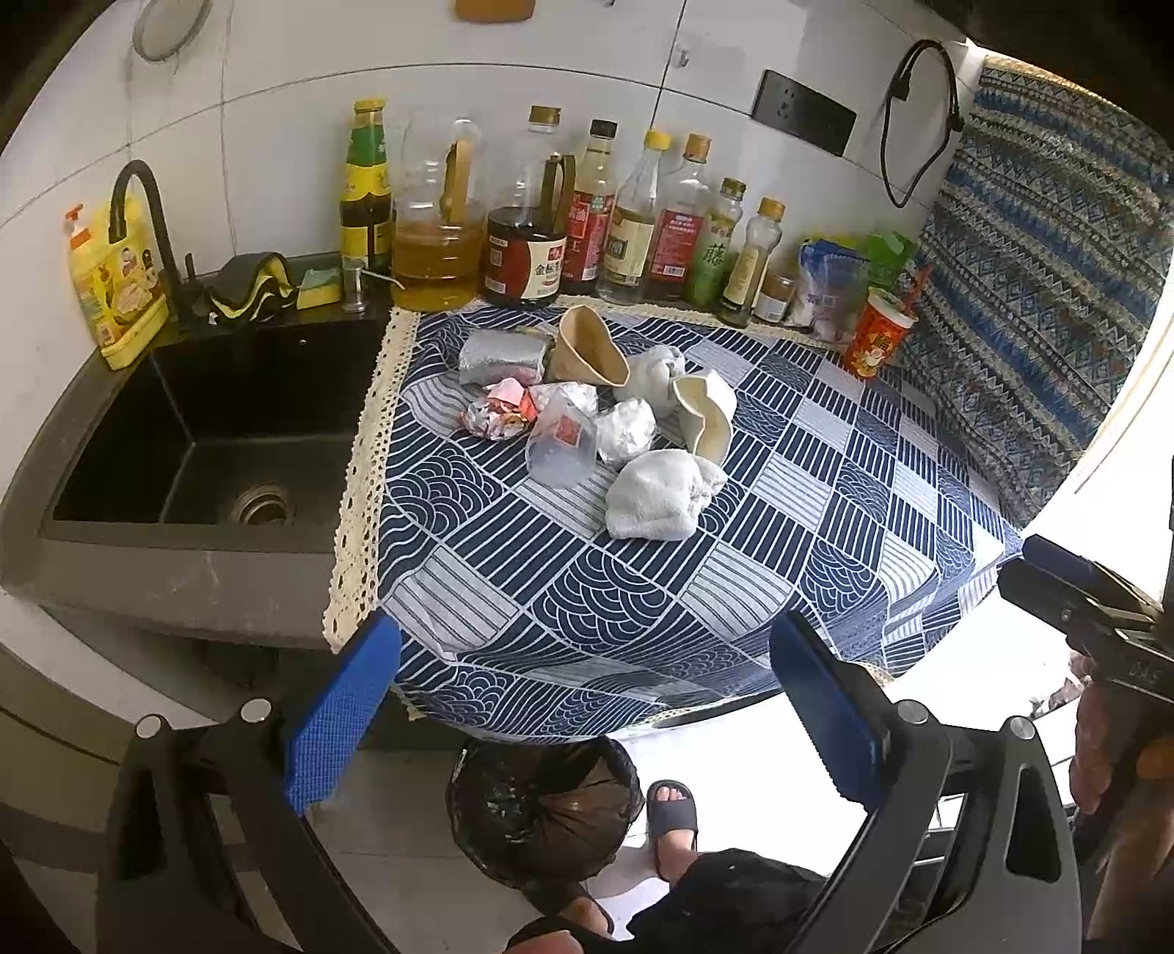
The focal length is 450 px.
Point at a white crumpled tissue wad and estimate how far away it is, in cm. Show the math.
Pixel: (661, 492)
Endpoints: (619, 473), (698, 521)
Apparent span = sqrt((698 - 619)^2 + (521 - 473)^2) = 92 px
Physical span ≈ 6.9 cm
Distance = focal length * physical span / apparent span = 450 * 6.9 / 92 = 33.8 cm
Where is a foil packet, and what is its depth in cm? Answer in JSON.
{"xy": [503, 357], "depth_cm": 38.2}
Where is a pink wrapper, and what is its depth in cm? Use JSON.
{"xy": [500, 415], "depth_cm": 36.3}
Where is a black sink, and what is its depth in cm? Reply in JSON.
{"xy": [213, 434], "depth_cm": 52.5}
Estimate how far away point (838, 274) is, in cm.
60.1
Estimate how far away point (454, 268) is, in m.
0.48
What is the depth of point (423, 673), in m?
0.28
